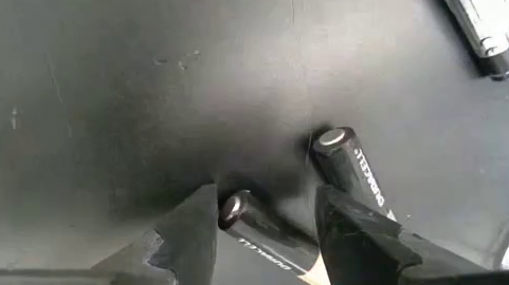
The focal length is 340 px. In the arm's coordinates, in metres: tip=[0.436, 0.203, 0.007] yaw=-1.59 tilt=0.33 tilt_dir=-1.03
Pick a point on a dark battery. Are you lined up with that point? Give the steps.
Dark battery: pixel (260, 231)
Going straight down, the gripper lands at: (264, 200)
Error right in the picture ≈ -0.003 m
Error up in the picture ≈ -0.008 m
Picture right, in the arm's axes = (cos(yaw), sin(yaw)) = (cos(-1.59), sin(-1.59)) = (-0.019, -1.000)
Picture up, in the arm's axes = (-sin(yaw), cos(yaw)) = (1.000, -0.019)
Move = error right × picture right + error up × picture up = -0.003 × (-0.019, -1.000) + (-0.008) × (1.000, -0.019) = (-0.008, 0.003) m
New position = tip + move = (0.436, 0.203) + (-0.008, 0.003) = (0.428, 0.206) m
Length of the move = √((-0.008)² + 0.003²) = 0.009 m
Lined up (within 0.02 m)? 0.009 < 0.02, so yes
